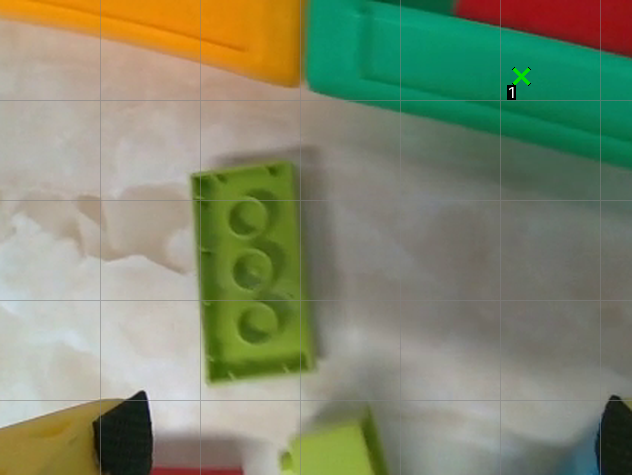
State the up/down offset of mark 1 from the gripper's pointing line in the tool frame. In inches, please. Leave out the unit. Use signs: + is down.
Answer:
-1.4
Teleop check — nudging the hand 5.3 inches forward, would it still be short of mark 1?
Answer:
No
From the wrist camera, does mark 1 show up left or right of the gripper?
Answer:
right
